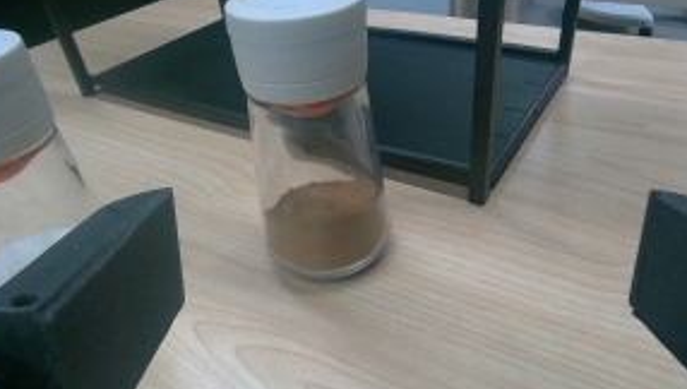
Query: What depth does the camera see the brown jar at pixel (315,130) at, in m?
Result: Looks like 0.235 m.
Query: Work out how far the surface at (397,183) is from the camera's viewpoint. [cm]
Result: About 35.3 cm.
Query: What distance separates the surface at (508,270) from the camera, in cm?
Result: It's about 27.7 cm away.
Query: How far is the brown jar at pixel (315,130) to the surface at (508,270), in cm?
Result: Just about 12.9 cm.
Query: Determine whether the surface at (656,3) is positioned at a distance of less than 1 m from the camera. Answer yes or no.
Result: No.
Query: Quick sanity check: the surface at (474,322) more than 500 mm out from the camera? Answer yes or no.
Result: No.
